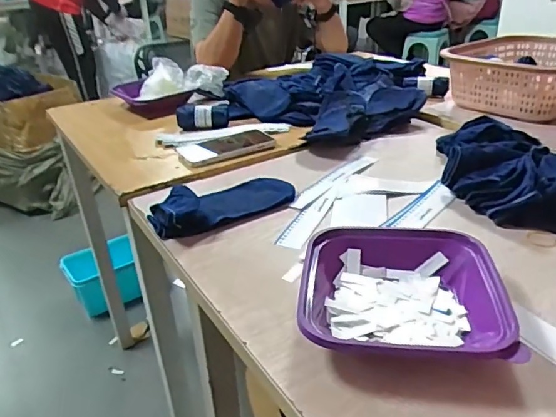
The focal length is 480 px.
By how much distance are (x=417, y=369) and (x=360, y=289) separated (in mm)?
110

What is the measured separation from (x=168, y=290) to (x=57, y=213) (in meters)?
1.762

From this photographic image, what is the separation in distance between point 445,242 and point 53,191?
2262 millimetres

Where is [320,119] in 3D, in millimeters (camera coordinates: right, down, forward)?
(84, -174, 940)

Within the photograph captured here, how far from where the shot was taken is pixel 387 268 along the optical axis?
524mm

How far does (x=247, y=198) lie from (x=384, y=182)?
0.699ft

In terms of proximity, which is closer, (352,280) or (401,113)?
(352,280)

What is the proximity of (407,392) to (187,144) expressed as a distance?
2.044 feet

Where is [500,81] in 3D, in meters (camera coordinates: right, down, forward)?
(0.417, -0.239, 0.898)

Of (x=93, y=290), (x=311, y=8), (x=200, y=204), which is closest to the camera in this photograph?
(x=200, y=204)

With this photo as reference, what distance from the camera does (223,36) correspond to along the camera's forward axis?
4.234 ft

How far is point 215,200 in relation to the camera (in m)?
0.634

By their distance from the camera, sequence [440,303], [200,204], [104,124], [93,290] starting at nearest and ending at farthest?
1. [440,303]
2. [200,204]
3. [104,124]
4. [93,290]

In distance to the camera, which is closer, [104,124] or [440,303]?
[440,303]

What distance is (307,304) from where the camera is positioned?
1.451 ft

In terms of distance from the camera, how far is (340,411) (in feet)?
1.227

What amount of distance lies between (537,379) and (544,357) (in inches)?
1.07

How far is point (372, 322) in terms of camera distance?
444 mm

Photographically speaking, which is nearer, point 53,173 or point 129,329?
point 129,329

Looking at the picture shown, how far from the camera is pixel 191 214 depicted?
0.606m

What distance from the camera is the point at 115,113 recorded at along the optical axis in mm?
1145

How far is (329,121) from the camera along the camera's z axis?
0.915 m

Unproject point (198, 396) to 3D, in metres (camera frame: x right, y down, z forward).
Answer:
(-0.168, 0.395, 1.006)
